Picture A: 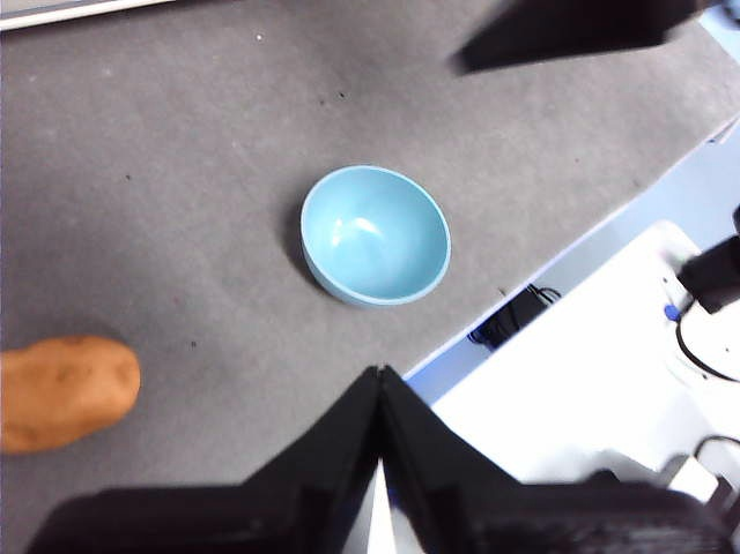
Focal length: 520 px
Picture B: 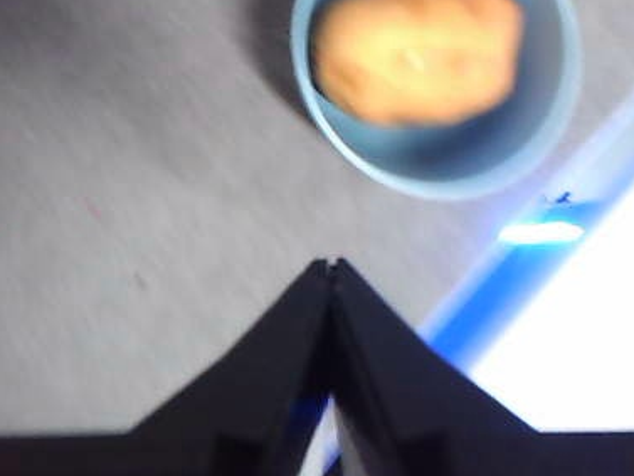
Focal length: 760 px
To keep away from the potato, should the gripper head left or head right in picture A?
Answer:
right
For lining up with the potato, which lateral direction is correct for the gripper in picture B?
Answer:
right
